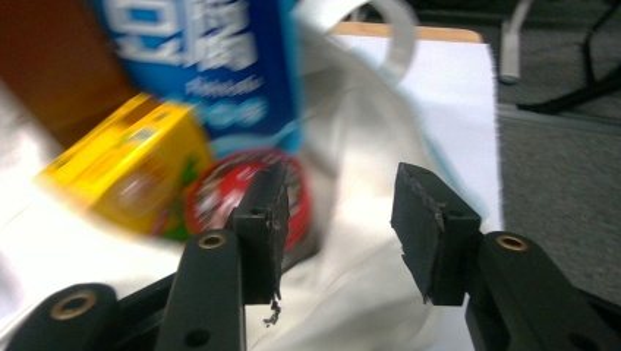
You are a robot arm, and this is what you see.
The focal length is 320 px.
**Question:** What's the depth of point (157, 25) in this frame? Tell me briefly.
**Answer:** The depth of point (157, 25) is 152 mm.

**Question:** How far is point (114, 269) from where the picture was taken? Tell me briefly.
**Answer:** In camera coordinates, point (114, 269) has a depth of 182 mm.

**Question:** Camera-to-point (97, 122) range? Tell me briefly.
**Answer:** The z-distance from the camera to point (97, 122) is 173 mm.

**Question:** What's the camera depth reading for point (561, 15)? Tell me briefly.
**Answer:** The range from the camera to point (561, 15) is 1586 mm.

